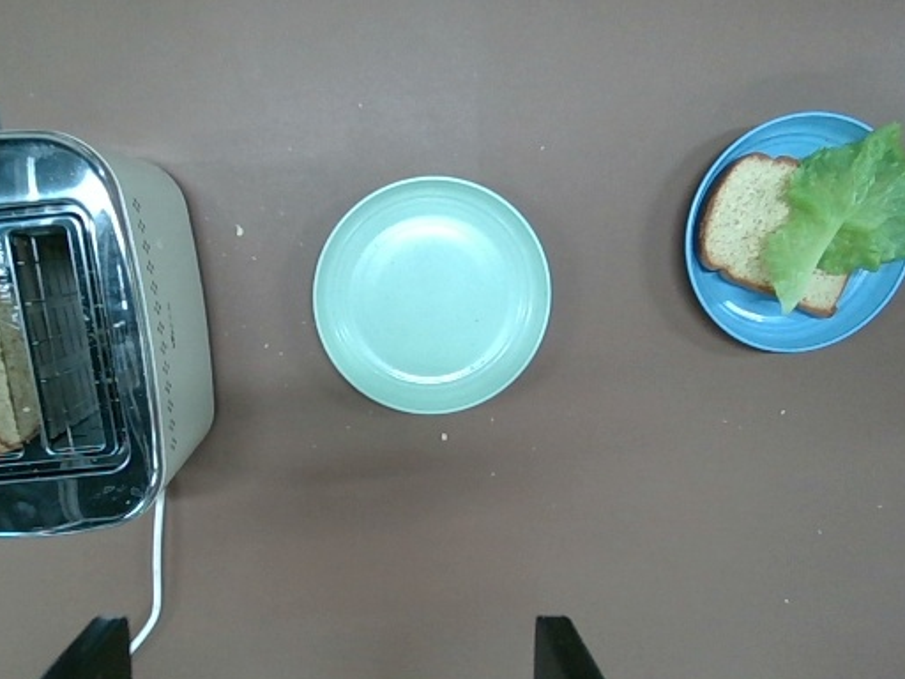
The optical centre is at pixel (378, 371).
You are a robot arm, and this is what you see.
<question>Output the position of the toaster relative to the camera: x, y, z in centimetres, axes x right, y down, z forward.</question>
<answer>(-17.7, -8.3, 40.0)</answer>
<question>Write the position of the lettuce relative to the camera as x, y, z, in centimetres, using the axes x right, y down, z forward.</question>
<answer>(38.8, -14.3, 54.9)</answer>
